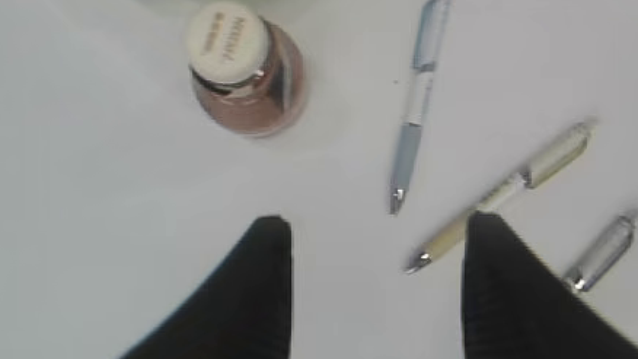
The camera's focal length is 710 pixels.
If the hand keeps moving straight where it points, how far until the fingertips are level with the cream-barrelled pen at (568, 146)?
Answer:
289 millimeters
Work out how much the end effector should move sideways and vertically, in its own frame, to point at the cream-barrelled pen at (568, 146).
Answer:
120 millimeters to the right; 121 millimeters down
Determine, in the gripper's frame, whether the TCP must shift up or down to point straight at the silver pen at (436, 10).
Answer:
down
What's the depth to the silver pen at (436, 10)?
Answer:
440 millimeters
